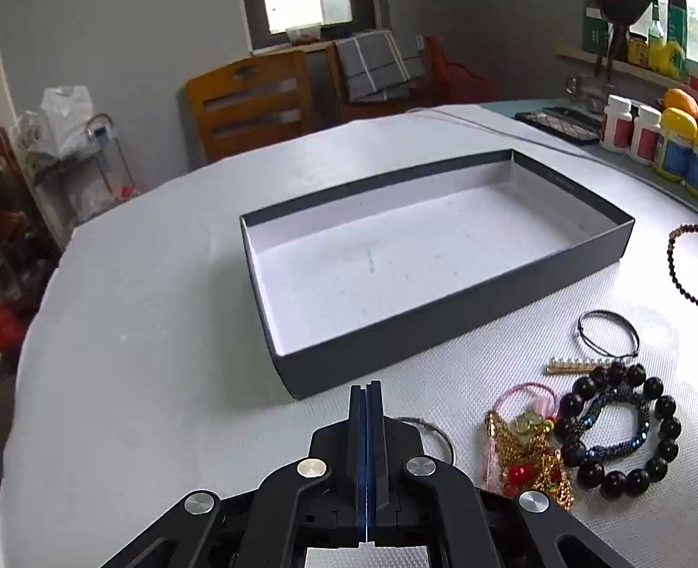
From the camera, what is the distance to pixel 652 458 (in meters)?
0.12

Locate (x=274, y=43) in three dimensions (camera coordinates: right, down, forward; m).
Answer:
(-0.292, -0.914, 1.130)

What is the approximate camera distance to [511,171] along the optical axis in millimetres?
363

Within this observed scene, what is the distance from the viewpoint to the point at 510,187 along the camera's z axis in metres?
0.36

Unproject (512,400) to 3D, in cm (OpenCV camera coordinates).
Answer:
(9.0, 6.4, 17.8)

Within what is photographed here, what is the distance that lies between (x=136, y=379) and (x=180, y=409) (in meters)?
0.06

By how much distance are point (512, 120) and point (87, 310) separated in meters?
0.70

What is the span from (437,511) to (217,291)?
266mm

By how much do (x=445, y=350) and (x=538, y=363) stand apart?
59mm

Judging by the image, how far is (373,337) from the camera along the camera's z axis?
18.7 centimetres

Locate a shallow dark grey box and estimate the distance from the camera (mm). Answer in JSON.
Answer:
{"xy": [484, 306], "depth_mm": 208}

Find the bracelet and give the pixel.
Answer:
[672,272]

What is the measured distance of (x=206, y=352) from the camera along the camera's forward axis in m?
0.24

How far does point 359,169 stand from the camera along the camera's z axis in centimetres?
44.2

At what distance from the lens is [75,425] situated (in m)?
0.20

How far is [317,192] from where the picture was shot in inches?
12.24

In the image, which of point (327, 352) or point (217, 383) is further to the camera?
point (217, 383)
